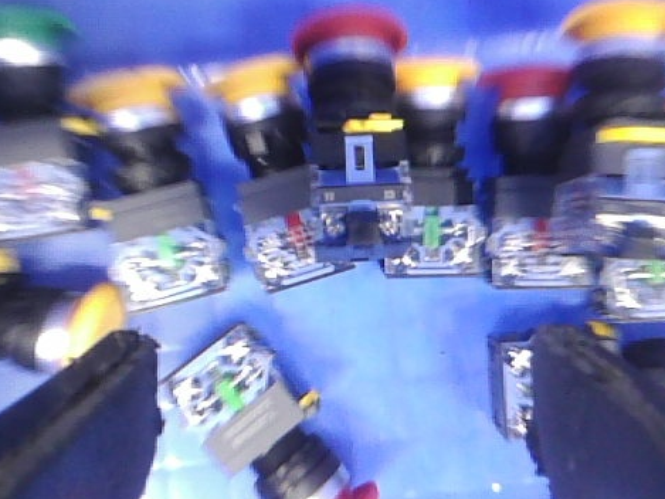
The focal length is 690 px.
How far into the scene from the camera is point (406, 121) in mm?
227

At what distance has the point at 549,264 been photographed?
0.746 ft

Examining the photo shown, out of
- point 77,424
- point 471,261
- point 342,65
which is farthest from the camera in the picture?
point 471,261

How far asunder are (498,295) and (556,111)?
7.0 centimetres

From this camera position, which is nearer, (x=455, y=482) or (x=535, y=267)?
(x=535, y=267)

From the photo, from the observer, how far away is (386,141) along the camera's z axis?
0.633ft

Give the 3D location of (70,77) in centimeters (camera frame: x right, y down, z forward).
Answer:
(-8.3, -5.5, 22.0)

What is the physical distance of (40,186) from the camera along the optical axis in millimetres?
214

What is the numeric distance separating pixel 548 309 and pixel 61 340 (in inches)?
6.52

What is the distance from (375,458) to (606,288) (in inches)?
4.02

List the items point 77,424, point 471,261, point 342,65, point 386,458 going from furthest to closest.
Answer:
point 386,458, point 471,261, point 342,65, point 77,424

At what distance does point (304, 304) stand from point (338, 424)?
46 millimetres

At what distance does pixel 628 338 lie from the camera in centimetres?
24.4

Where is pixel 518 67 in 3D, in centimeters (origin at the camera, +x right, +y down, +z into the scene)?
(6.2, -6.1, 22.9)

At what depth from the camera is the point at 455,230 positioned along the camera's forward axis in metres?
0.23

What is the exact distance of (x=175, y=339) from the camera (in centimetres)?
25.4

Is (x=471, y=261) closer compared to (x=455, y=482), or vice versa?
(x=471, y=261)

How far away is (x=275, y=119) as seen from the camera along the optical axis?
0.22 m

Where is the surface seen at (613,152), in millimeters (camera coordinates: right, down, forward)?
(85, -30, 211)

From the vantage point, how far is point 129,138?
21.5 cm

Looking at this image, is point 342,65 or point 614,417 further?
point 342,65

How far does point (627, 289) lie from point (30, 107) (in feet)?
0.65

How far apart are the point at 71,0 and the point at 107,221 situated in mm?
82
